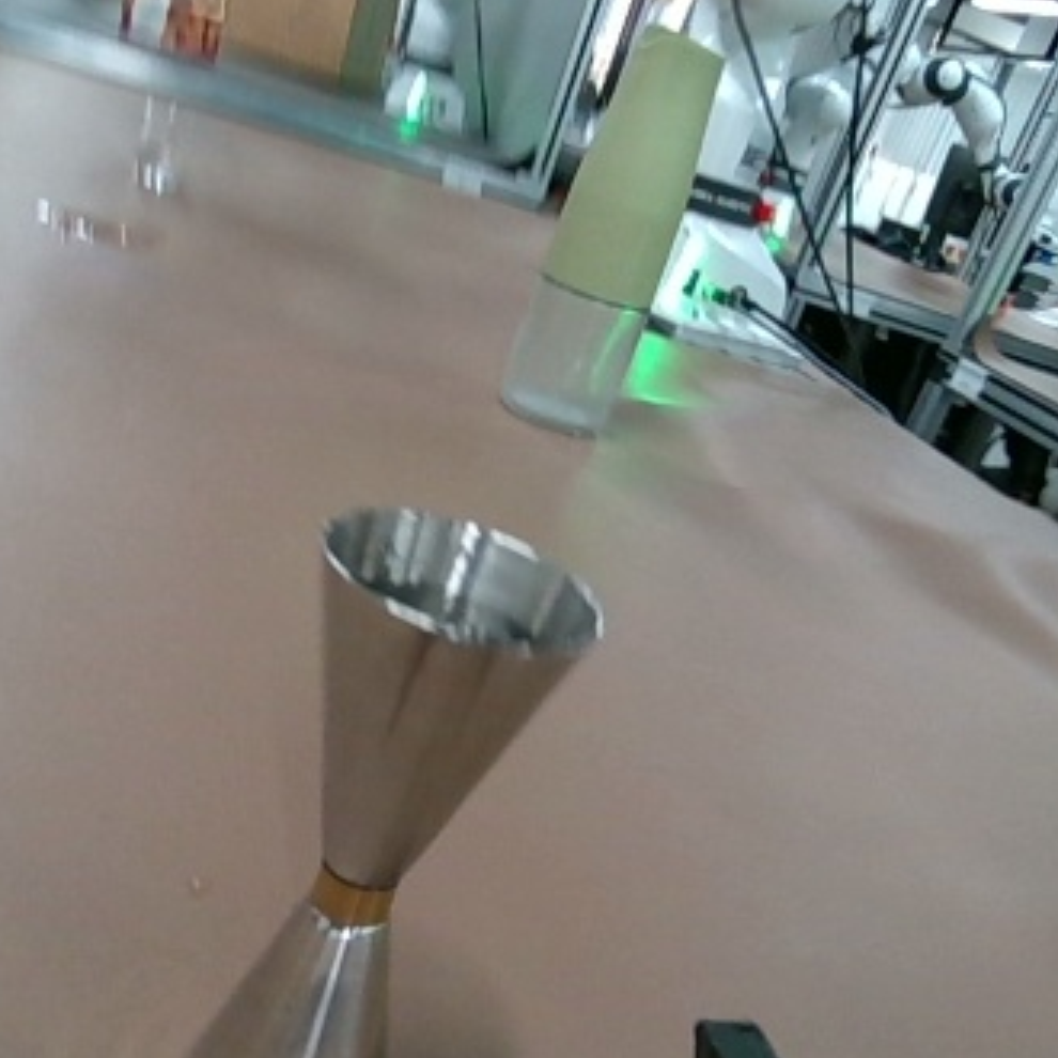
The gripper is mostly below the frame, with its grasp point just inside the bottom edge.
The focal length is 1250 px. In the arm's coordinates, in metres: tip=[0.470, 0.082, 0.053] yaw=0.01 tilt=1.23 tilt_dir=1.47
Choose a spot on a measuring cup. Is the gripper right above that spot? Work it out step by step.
Measuring cup: at (386, 819)
Where the gripper would land: below the image
Gap right in the image ≈ 0.008 m
Gap up in the image ≈ 0.058 m
Image right, in the arm's axes = (cos(yaw), sin(yaw)) = (cos(0.01), sin(0.01)) = (1.000, 0.010)
Image up, in the arm's axes = (-sin(yaw), cos(yaw)) = (-0.010, 1.000)
Move = gap right × image right + gap up × image up = 0.008 × (1.000, 0.010) + 0.058 × (-0.010, 1.000) = (0.007, 0.058) m
Target = tip + move = (0.470, 0.082) + (0.007, 0.058) = (0.477, 0.140) m
Distance to move = √(0.007² + 0.058²) = 0.058 m
Lined up (within 0.02 m)? 0.058 ≥ 0.02, so no
